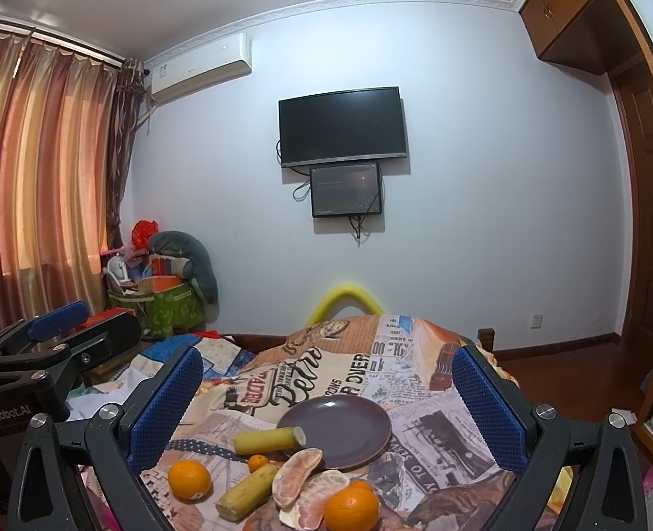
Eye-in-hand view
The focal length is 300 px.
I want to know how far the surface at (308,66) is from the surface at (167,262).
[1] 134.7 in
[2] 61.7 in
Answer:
[2]
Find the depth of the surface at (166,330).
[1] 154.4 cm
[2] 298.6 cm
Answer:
[1]
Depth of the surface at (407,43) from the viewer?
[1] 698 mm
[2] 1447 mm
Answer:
[2]
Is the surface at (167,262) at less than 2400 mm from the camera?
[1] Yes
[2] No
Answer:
[1]
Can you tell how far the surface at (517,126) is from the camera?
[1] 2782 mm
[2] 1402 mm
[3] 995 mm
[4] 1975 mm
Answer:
[2]
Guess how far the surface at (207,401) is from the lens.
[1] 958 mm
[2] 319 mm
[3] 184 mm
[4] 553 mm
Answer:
[4]
